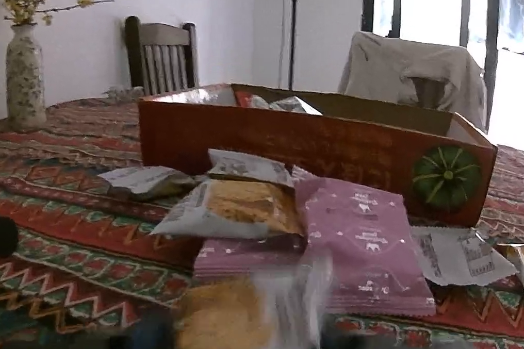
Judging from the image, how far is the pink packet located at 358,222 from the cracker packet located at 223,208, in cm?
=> approx. 7.4 cm
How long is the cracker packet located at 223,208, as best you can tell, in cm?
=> approx. 7.2 cm
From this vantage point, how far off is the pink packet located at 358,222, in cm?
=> approx. 20.2 cm
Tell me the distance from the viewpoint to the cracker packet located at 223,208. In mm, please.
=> approx. 209 mm
